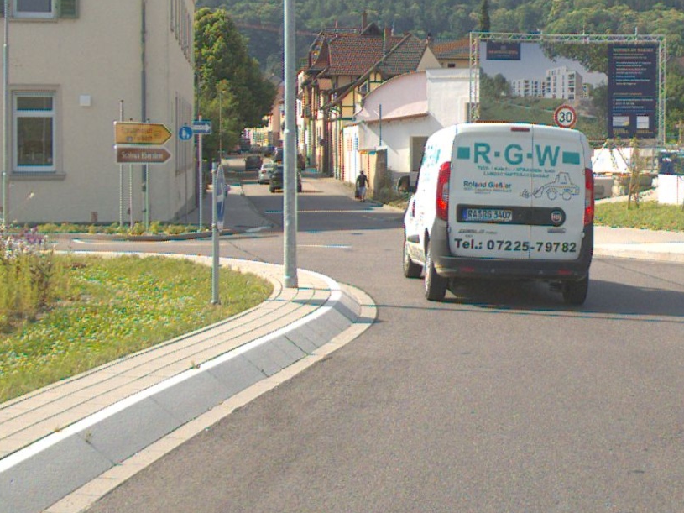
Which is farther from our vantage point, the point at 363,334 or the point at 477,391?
the point at 363,334

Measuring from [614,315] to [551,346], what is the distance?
2556 millimetres

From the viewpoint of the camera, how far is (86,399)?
304 inches

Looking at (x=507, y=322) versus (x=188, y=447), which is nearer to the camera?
(x=188, y=447)

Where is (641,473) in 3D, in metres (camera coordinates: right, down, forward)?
(1.47, 1.02, 6.63)

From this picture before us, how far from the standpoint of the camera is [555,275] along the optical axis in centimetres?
1368

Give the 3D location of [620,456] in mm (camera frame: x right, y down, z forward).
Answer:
(1443, 995, 7001)

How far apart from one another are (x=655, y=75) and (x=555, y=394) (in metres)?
37.2

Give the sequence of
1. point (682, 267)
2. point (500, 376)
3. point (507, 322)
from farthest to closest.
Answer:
point (682, 267) > point (507, 322) > point (500, 376)

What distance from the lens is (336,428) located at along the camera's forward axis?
25.4 feet

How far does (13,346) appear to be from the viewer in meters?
11.0

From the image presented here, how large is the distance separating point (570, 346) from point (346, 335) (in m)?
1.87

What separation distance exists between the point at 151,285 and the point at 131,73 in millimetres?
22006

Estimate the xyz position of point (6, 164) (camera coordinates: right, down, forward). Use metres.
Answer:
(-9.00, -2.43, 38.21)

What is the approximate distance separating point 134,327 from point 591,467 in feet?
19.8

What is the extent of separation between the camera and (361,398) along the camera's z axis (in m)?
8.67

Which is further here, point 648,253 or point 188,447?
point 648,253

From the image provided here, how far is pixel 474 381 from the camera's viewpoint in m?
9.26

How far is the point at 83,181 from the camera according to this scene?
38373mm

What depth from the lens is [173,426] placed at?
303 inches

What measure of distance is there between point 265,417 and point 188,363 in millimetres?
1146

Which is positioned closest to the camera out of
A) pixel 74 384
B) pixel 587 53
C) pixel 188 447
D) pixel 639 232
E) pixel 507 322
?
pixel 188 447

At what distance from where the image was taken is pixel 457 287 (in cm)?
1420
